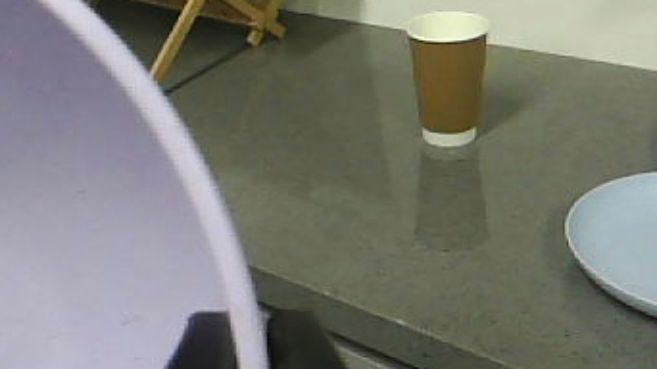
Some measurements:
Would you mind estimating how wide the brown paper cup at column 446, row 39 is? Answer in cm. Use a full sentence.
The brown paper cup at column 446, row 39 has a width of 7.0 centimetres.
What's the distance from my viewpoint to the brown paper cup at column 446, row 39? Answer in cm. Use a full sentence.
From the viewpoint of this photo, the brown paper cup at column 446, row 39 is 97.7 centimetres away.
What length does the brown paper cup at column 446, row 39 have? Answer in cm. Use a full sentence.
Taking its longest dimension, the brown paper cup at column 446, row 39 measures about 14.7 centimetres.
